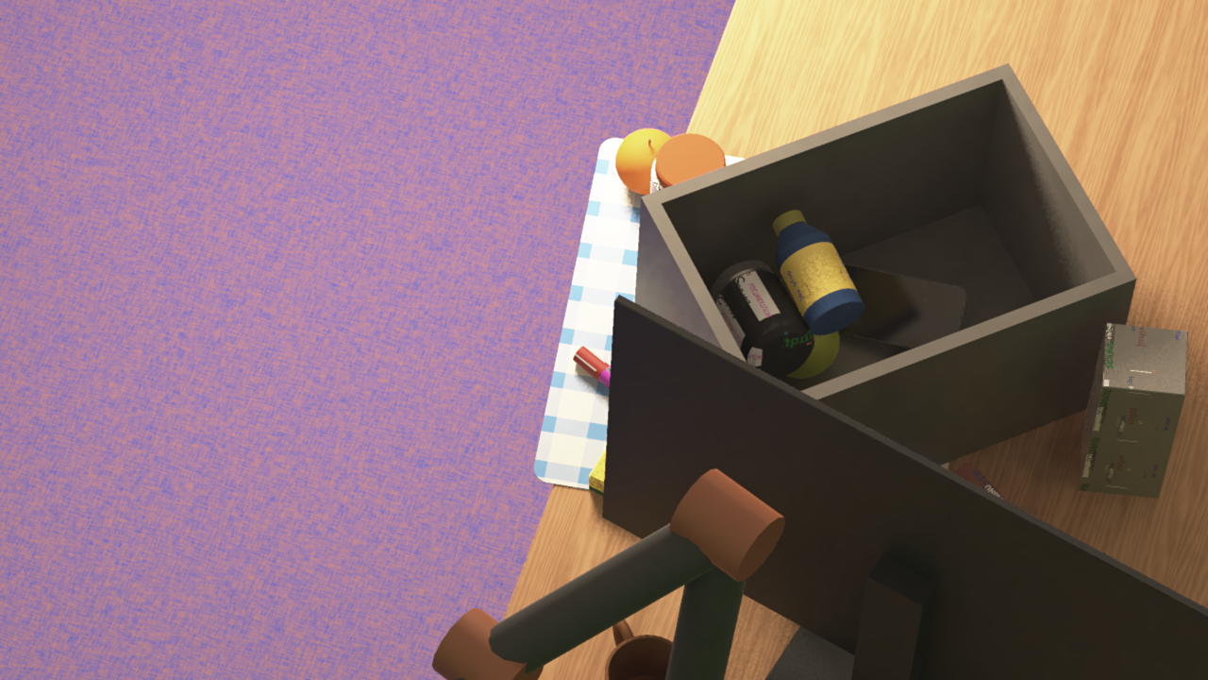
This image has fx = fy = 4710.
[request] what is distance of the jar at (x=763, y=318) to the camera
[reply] Depth: 14.4ft.
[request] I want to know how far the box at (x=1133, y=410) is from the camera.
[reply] Somewhere near 14.1ft.
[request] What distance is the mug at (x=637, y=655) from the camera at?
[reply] I'd estimate 14.1ft.
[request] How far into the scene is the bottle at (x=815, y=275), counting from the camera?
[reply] 14.3ft from the camera.
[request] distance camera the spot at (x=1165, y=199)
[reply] 15.2ft from the camera.
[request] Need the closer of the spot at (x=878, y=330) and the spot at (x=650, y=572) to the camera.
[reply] It's the spot at (x=650, y=572).
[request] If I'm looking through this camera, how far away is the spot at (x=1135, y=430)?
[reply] Roughly 14.2ft.
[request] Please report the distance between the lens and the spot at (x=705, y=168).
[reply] The camera is 14.7ft from the spot at (x=705, y=168).
